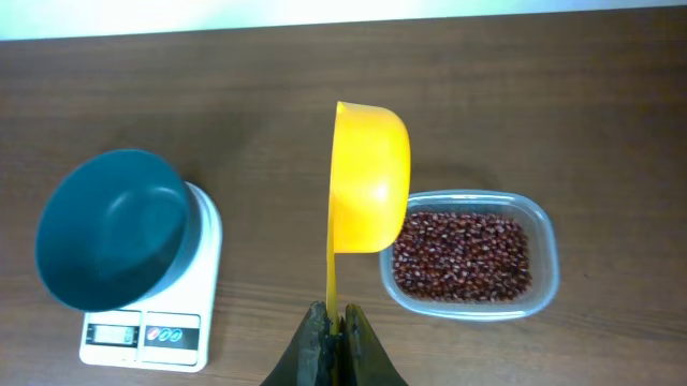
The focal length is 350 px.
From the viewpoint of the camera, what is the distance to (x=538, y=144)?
43.1 cm

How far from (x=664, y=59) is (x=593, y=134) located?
0.15 meters

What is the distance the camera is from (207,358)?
15.56 inches

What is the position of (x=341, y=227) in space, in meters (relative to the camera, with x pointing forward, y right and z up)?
(0.117, 0.001, -0.012)

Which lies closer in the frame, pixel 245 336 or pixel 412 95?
pixel 245 336

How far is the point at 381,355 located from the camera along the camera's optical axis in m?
0.07

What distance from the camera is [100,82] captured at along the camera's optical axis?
1.785 feet

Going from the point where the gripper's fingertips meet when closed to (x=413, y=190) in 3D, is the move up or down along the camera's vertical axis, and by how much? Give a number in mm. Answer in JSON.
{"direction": "up", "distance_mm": 38}

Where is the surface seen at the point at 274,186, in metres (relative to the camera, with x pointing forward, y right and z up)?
(0.455, -0.086, 0.009)

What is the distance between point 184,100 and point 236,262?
260 millimetres

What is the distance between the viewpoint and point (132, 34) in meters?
0.57

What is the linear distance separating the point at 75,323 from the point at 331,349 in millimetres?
497

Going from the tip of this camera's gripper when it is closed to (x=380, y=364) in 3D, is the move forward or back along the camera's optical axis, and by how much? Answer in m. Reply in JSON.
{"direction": "back", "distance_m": 0.033}

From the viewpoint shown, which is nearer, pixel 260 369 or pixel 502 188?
pixel 260 369

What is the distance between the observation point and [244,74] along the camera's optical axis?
516mm

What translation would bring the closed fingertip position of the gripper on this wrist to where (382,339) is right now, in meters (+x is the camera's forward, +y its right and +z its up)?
(0.288, 0.047, -0.127)

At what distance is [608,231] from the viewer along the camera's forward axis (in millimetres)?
390

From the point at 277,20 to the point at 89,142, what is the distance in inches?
13.12

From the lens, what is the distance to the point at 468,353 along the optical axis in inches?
14.53

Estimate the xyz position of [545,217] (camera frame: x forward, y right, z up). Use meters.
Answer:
(0.327, 0.194, -0.023)

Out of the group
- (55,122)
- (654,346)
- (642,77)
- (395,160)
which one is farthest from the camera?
(55,122)

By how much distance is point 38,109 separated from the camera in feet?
1.78

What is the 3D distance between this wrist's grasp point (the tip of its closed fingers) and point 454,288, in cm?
28.2

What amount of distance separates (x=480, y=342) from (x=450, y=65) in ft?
1.16

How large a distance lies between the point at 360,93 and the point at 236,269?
28.4 cm

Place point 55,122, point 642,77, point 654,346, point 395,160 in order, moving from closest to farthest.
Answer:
1. point 395,160
2. point 654,346
3. point 642,77
4. point 55,122

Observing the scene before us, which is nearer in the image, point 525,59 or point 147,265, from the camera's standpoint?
point 147,265
